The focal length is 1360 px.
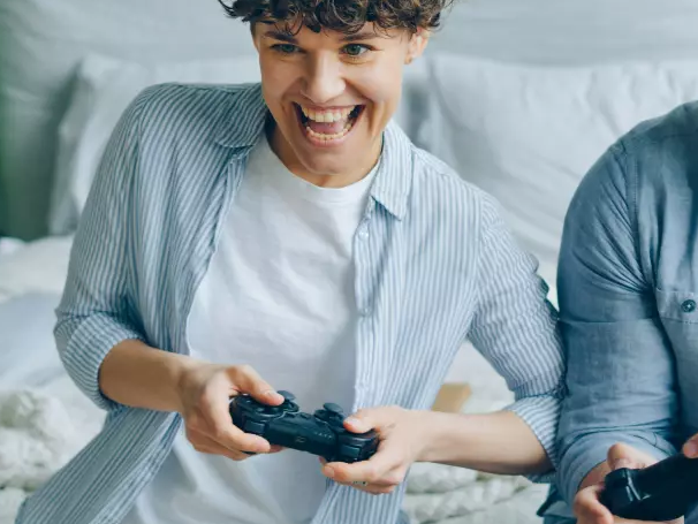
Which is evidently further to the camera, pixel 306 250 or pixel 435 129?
pixel 435 129

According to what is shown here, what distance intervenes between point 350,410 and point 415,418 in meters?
0.09

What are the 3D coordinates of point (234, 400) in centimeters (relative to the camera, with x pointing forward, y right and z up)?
(114, -10, -12)

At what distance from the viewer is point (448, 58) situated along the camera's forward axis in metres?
2.47

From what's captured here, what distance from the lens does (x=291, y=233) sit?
1.29 m

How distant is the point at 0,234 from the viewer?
118 inches

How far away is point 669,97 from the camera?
7.63ft

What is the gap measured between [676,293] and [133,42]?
1582 mm

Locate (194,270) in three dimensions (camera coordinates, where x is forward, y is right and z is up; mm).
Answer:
(1261, -143, -8)

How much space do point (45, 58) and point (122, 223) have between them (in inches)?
57.8

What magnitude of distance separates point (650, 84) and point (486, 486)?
0.95 m

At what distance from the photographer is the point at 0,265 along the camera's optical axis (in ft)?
7.92

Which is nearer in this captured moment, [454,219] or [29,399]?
[454,219]

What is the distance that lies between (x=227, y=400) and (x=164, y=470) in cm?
22

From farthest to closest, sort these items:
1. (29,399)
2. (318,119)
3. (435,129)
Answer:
1. (435,129)
2. (29,399)
3. (318,119)

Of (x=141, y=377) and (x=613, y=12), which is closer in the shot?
(x=141, y=377)

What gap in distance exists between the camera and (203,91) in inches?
52.3

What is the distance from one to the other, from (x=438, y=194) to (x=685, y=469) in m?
0.36

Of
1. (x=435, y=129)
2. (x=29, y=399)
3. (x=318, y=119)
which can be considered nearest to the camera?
(x=318, y=119)

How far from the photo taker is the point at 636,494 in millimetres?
1136

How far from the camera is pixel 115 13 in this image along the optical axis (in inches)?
103

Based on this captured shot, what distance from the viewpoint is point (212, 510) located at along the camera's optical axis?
1.29 m

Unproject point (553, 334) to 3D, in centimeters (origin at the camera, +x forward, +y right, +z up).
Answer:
(135, 20, -7)
